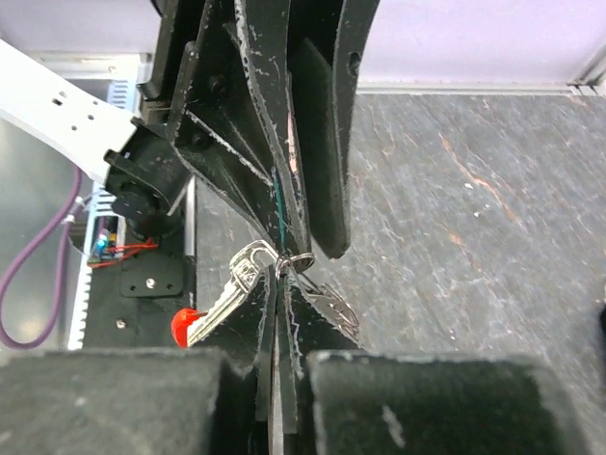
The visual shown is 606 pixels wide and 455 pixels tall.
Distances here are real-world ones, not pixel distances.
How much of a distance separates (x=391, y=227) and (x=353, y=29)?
0.408 metres

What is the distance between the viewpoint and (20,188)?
497 millimetres

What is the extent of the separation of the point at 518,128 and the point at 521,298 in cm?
29.7

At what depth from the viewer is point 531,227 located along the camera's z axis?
1.907ft

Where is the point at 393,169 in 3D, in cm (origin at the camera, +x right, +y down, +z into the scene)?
(12.8, -8.3, 59.9)

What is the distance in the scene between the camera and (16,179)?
0.502m

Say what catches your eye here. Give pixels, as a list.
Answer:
- silver key [237,286]

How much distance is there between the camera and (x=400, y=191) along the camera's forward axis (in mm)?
581

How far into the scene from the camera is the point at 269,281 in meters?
0.126

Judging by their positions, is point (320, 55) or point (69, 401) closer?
point (69, 401)

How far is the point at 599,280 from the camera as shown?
1.816ft

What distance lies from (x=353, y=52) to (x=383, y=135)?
479 mm

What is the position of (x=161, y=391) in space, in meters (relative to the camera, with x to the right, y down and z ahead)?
(-0.011, 0.013, 0.031)

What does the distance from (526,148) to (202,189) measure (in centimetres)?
49.3

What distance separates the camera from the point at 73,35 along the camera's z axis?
1.972 feet

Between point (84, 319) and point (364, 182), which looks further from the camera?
point (364, 182)

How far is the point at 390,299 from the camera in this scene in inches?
19.64

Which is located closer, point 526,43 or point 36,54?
point 36,54
